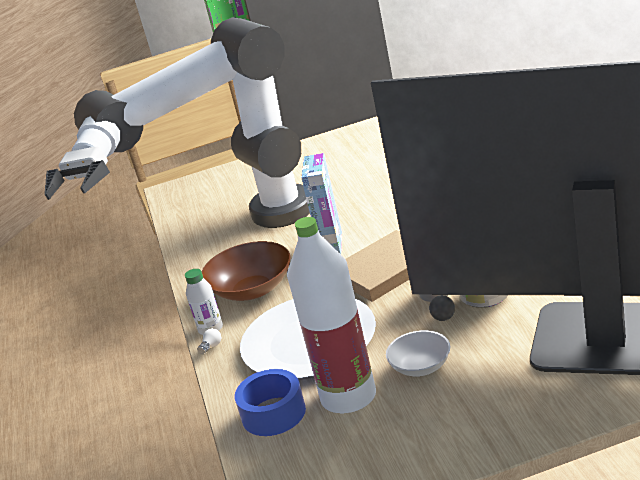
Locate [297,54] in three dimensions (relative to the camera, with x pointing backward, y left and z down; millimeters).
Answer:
(-3825, 85, -705)

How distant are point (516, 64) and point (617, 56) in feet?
1.353

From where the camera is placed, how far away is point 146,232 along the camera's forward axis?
13.331 ft

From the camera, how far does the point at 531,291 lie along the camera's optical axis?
1.531 meters

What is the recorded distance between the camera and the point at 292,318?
1757 millimetres

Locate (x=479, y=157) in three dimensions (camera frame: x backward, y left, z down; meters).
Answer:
(-1.436, -0.227, -0.118)

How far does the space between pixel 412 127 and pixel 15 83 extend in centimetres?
316.9

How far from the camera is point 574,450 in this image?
1.370 metres

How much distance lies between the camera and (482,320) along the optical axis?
1648 millimetres

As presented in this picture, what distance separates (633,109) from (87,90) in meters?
3.647

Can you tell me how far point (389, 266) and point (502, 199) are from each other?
0.381 meters

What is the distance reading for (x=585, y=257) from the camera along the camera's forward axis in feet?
4.723

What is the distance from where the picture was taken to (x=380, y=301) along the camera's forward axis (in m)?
1.757

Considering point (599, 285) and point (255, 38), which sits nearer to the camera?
point (599, 285)

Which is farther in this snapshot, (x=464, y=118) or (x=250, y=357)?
(x=250, y=357)

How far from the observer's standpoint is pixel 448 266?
5.098 feet

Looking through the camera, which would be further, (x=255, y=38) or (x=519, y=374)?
(x=255, y=38)

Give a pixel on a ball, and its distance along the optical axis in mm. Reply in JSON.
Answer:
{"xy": [442, 308], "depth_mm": 1643}

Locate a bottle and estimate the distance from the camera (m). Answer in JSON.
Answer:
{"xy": [202, 302], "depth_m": 1.746}
